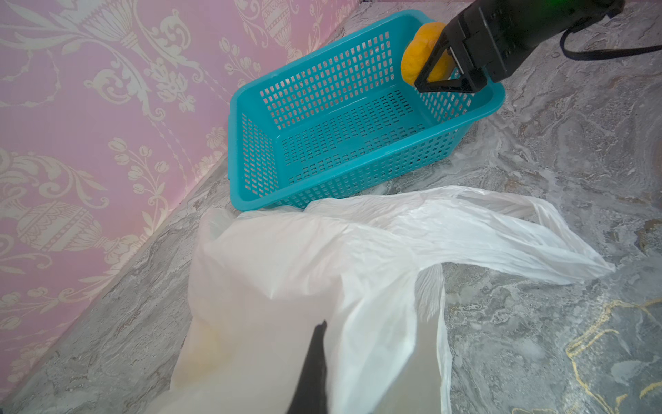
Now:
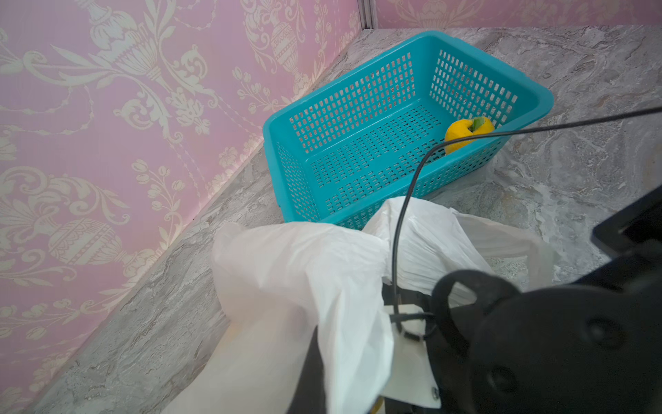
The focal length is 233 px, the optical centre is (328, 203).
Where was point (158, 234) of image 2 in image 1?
[142, 218]
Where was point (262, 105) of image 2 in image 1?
hidden
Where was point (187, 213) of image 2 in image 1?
[173, 196]
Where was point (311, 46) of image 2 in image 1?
[306, 18]
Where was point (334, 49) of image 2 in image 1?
[330, 23]
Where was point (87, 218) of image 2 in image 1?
[60, 201]
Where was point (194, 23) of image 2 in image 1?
out of view
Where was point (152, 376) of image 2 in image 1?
[137, 367]
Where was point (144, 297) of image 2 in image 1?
[127, 285]
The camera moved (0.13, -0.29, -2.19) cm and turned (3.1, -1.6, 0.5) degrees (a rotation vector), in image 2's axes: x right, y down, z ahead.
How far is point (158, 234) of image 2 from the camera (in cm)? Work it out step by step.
Match in image 1: (142, 218)
Lens distortion: small
Without the rotation = (142, 218) rotated by (-3.1, 1.6, -0.5) degrees = (152, 232)
Disparity in x = 152 - 158 = -6 px, too small to triangulate
Estimated depth ≈ 49.8 cm
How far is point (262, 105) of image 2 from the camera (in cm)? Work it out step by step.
Match in image 1: hidden, so can't triangulate
Estimated depth ≈ 57.8 cm
